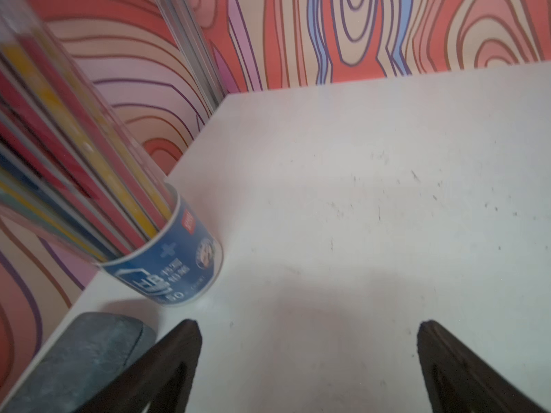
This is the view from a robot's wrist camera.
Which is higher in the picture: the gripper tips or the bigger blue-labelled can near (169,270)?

the bigger blue-labelled can near (169,270)

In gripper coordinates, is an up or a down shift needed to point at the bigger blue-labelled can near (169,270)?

down

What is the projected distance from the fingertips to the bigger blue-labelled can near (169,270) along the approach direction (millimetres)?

62

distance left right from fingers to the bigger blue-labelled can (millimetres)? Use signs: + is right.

-96

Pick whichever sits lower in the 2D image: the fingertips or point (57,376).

point (57,376)

